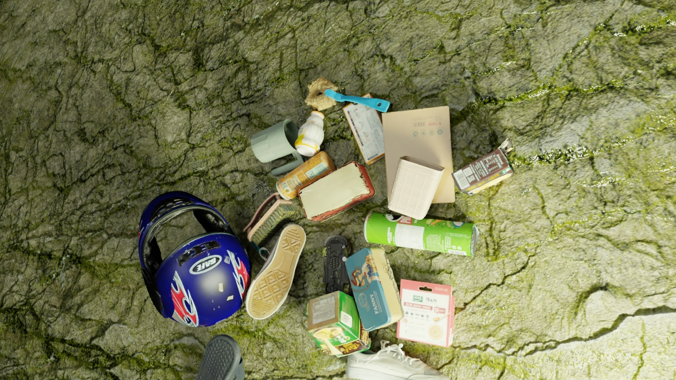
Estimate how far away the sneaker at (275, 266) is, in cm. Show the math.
Opposite edges: (304, 230), (252, 317)
Physical size parallel to the image plane ~ 24.6 cm
Size in the image = sqrt((304 - 252)**2 + (317 - 230)**2) = 101 px
Focal length ~ 480 px
Distance from the camera = focal length * physical size / size in the image = 480 * 24.6 / 101 = 116.9 cm
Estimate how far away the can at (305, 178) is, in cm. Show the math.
Opposite edges: (279, 194), (331, 157)
Physical size parallel to the image plane ~ 15.4 cm
Size in the image = sqrt((331 - 279)**2 + (194 - 157)**2) = 64 px
Distance from the camera = focal length * physical size / size in the image = 480 * 15.4 / 64 = 115.5 cm
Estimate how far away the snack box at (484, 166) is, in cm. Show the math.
Opposite edges: (455, 184), (513, 147)
Physical size parallel to the image plane ~ 13.7 cm
Size in the image = sqrt((513 - 455)**2 + (184 - 147)**2) = 69 px
Distance from the camera = focal length * physical size / size in the image = 480 * 13.7 / 69 = 95.3 cm
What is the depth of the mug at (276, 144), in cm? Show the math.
Opposite edges: (252, 150), (298, 128)
Physical size parallel to the image plane ~ 12.9 cm
Size in the image = sqrt((298 - 252)**2 + (150 - 128)**2) = 51 px
Distance from the camera = focal length * physical size / size in the image = 480 * 12.9 / 51 = 121.4 cm
